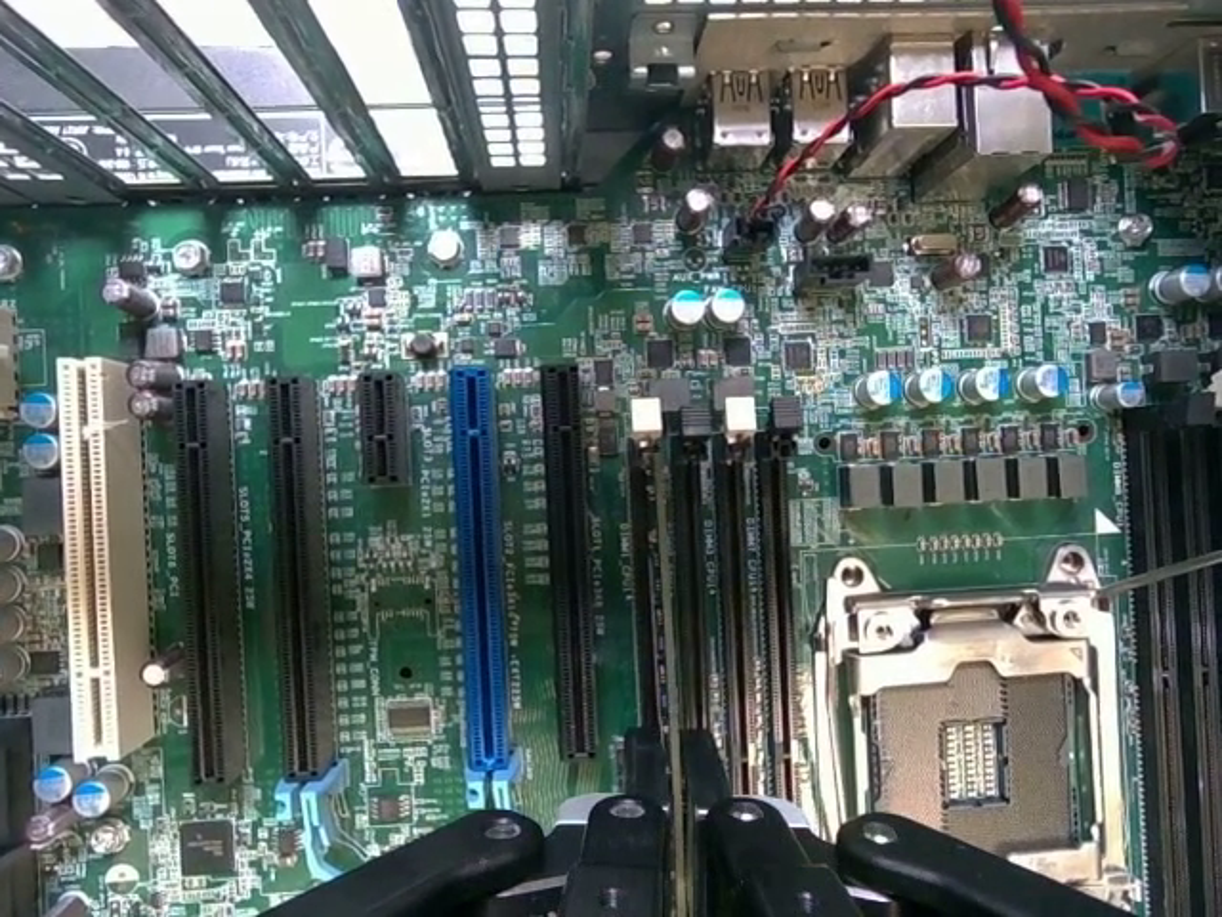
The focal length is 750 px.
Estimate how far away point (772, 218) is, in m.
0.163
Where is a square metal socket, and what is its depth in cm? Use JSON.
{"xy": [976, 736], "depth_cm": 18.2}
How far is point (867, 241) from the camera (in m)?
0.184
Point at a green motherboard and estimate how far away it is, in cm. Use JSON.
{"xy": [380, 652], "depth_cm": 17.7}
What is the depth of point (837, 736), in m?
0.180
